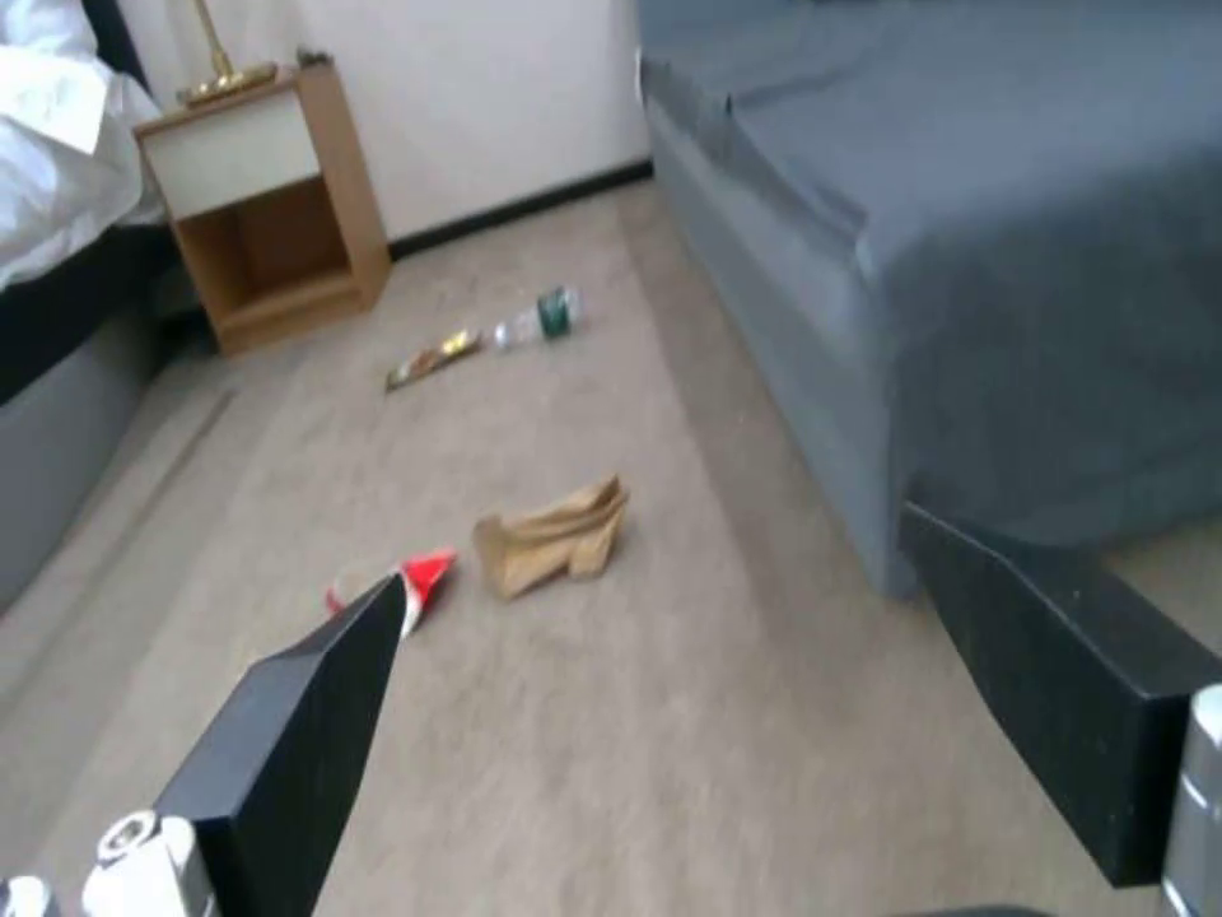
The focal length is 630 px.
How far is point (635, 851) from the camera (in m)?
0.51
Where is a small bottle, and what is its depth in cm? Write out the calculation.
Pixel: (558, 313)
Endpoints: (495, 344), (581, 302)
Size in pixels = sqrt((581 - 495)**2 + (344 - 302)**2) = 96 px
Real size ~ 17.8 cm
Depth = focal length * real size / size in pixels = 630 * 17.8 / 96 = 116.8 cm
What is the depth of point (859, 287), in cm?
46.5
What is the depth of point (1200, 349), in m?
0.47
